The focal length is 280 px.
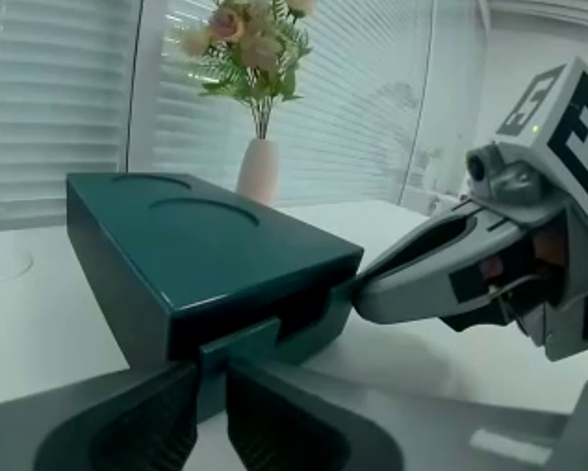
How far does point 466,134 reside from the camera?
2228 millimetres

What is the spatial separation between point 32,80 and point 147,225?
0.825 ft

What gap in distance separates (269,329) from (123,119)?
316 mm

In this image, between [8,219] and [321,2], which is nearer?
[8,219]

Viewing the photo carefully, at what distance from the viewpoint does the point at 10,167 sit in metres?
0.201

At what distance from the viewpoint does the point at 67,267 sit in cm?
18.6

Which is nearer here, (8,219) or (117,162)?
(8,219)

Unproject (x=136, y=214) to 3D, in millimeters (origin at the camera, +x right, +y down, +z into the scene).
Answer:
(-104, -14, 165)

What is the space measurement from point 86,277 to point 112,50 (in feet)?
0.902

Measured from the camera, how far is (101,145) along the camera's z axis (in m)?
0.281

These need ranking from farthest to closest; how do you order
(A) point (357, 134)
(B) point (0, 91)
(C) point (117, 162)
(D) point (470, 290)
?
(A) point (357, 134)
(C) point (117, 162)
(B) point (0, 91)
(D) point (470, 290)

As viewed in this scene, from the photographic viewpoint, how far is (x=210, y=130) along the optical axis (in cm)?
41.1

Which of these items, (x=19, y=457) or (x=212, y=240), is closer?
(x=19, y=457)

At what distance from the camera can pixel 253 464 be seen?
0.293 feet

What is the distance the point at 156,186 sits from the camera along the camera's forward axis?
0.242 m

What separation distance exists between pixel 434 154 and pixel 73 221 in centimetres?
165.6

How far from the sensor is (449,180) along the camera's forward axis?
2.141m

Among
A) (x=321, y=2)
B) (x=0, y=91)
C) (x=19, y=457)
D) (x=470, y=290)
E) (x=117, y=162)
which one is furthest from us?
(x=321, y=2)

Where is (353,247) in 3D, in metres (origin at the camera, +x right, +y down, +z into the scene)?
(0.042, 0.008, 0.203)

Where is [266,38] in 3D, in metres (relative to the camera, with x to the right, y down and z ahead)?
(-0.019, -0.210, 0.262)

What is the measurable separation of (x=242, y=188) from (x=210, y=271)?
0.280 m

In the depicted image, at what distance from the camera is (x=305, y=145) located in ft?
1.915
